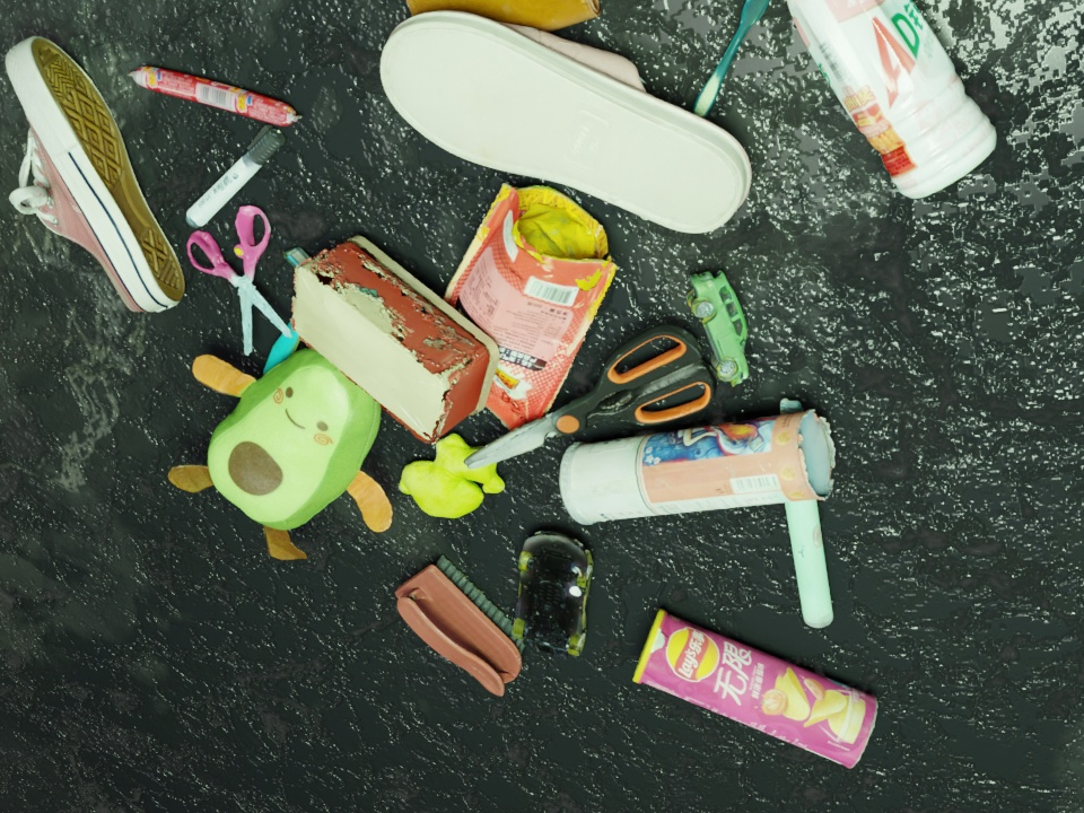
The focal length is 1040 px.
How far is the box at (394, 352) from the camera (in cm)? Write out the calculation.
Edges: (299, 263), (481, 408)
True size parallel to the image plane: about 18.7 cm
Size in pixels = sqrt((481 - 299)^2 + (408 - 263)^2) = 233 px
Depth = focal length * true size / size in pixels = 1040 * 18.7 / 233 = 83.5 cm
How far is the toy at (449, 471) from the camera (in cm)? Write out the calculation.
Edges: (412, 499), (478, 448)
True size parallel to the image plane: about 7.6 cm
Size in pixels = sqrt((478 - 412)^2 + (499 - 448)^2) = 83 px
Depth = focal length * true size / size in pixels = 1040 * 7.6 / 83 = 95.2 cm
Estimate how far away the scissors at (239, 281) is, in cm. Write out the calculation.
Edges: (191, 234), (253, 352)
True size parallel to the image plane: about 11.7 cm
Size in pixels = sqrt((253 - 191)^2 + (352 - 234)^2) = 133 px
Depth = focal length * true size / size in pixels = 1040 * 11.7 / 133 = 91.5 cm
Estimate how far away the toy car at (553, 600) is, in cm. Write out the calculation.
Edges: (558, 533), (546, 652)
True size parallel to the image plane: about 11.3 cm
Size in pixels = sqrt((558 - 546)^2 + (652 - 533)^2) = 120 px
Depth = focal length * true size / size in pixels = 1040 * 11.3 / 120 = 97.9 cm
